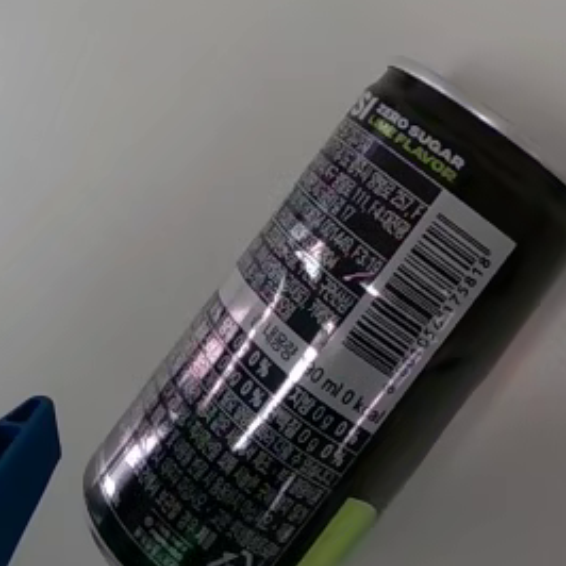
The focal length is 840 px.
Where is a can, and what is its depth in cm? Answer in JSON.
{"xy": [339, 354], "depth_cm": 14.3}
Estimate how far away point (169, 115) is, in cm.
22.0
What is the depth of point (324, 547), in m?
0.150
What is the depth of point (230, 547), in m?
0.143
